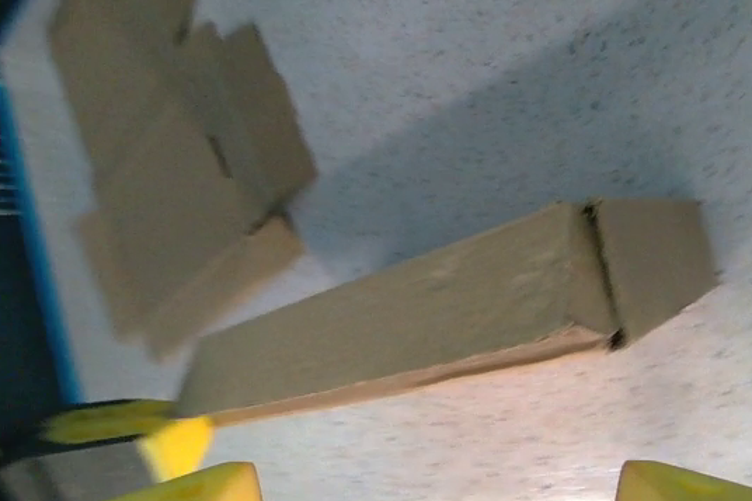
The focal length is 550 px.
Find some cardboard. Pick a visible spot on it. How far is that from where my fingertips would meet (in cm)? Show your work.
Where the fingertips would meet: at (438, 490), depth ≈ 9.3 cm
Cardboard: at (566, 279), depth ≈ 12.9 cm
Forward = object depth - fingertip depth = 12.9 - 9.3 = 3.6 cm
Right of the fingertips ≈ 3.0 cm
Down from the fingertips ≈ -3.6 cm
Total distance = sqrt(forward^2 + right^2 + down^2) = sqrt(3.6^2 + 3.0^2 + (-3.6)^2) = 5.9 cm
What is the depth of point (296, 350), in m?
0.193
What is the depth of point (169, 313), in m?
0.513
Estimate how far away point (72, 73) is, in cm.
57.1
